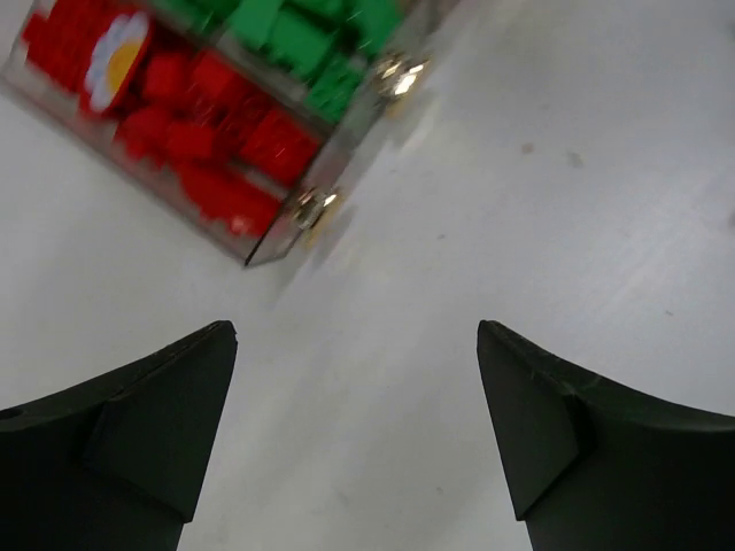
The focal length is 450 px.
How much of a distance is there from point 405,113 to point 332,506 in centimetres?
25.8

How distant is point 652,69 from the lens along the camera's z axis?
24.7 cm

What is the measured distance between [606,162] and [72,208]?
33.6cm

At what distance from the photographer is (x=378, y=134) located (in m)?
0.268

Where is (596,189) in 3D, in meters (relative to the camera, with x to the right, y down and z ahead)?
(0.131, -0.053, 0.258)

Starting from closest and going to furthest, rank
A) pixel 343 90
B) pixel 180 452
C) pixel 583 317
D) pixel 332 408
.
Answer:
pixel 180 452 → pixel 343 90 → pixel 583 317 → pixel 332 408

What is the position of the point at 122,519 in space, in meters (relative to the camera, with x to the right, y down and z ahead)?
(-0.047, 0.045, 0.084)

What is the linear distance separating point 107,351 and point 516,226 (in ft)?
0.922

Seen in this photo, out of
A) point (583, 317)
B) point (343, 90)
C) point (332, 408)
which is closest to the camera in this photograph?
point (343, 90)

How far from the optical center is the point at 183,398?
110 mm

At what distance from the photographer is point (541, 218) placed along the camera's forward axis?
0.264 m

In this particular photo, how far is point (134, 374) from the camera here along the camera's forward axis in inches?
3.85

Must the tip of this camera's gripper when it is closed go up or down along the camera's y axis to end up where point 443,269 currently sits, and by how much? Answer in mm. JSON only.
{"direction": "up", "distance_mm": 24}

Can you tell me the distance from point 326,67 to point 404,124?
2.16 inches

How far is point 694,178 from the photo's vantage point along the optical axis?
0.826 ft

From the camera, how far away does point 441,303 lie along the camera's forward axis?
10.88 inches

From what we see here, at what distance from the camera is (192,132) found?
22.8 cm

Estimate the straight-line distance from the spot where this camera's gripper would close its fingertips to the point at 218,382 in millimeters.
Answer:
45

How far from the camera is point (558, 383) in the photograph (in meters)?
0.090

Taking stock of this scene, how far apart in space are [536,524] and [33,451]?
0.314ft

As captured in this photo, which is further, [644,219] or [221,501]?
[221,501]

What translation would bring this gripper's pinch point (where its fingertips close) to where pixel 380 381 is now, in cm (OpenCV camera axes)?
(1.2, 4.7, 13.7)

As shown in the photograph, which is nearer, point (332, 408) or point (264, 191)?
point (264, 191)

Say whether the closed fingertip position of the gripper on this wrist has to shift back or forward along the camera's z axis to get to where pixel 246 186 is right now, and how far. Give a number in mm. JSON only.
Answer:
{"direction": "forward", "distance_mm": 98}

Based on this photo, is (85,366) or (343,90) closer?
(343,90)

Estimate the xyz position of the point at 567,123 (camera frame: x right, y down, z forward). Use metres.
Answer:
(0.113, -0.091, 0.255)

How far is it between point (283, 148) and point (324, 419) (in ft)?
0.562
